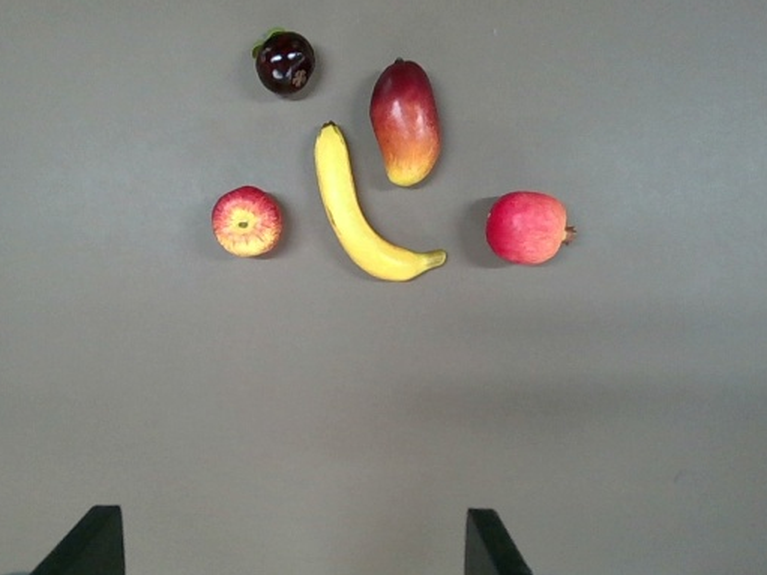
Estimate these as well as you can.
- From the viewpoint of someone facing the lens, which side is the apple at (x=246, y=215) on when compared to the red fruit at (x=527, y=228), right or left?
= right
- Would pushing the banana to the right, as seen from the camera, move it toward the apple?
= no
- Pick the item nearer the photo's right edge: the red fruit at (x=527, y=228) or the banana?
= the red fruit
